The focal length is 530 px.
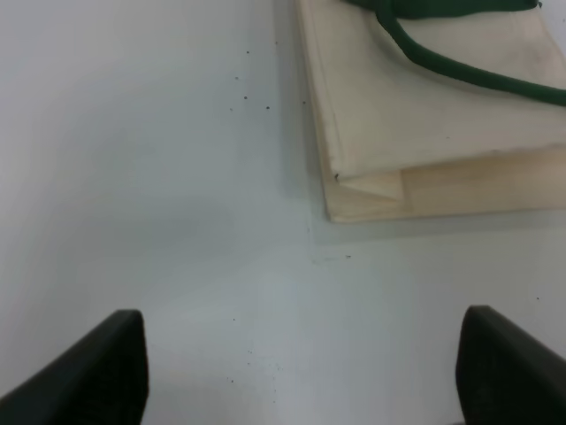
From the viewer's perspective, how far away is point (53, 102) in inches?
17.68

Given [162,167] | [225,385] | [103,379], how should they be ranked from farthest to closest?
[162,167] > [225,385] > [103,379]

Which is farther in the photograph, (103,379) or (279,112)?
(279,112)

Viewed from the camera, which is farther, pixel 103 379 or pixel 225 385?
pixel 225 385

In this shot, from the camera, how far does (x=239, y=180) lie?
40.9 centimetres

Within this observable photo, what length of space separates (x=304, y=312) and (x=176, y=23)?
30.5 centimetres

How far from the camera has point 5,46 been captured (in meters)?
0.484

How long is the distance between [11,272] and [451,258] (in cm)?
30.2

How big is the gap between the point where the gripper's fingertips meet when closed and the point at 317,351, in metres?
0.224

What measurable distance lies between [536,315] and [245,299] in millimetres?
190

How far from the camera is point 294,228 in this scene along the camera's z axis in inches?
15.22

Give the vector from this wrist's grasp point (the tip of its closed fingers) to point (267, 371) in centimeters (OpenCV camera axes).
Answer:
(-1.6, 6.6, 20.9)

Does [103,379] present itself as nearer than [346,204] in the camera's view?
Yes

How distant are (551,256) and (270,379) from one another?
0.211m

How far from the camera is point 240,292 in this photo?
1.183 ft

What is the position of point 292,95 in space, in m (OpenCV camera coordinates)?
(0.004, -0.102, 0.454)

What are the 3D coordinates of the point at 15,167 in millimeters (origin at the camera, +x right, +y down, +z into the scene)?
(-208, -37, 414)

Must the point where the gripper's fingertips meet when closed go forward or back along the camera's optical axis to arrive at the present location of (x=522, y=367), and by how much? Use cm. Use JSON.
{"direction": "back", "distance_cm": 3.0}

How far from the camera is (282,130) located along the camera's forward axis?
1.423 ft

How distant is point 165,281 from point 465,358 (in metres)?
0.279

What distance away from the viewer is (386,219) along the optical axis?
390 mm

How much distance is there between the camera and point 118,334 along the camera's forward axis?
108 mm

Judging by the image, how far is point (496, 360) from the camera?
0.099 metres

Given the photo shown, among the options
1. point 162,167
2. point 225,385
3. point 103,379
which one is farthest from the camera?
point 162,167

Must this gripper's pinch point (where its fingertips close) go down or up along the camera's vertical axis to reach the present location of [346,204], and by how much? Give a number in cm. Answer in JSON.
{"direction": "up", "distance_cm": 3.9}

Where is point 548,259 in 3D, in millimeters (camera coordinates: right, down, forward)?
(180, 30, 374)

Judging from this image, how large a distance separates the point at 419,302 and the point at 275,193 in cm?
13.0
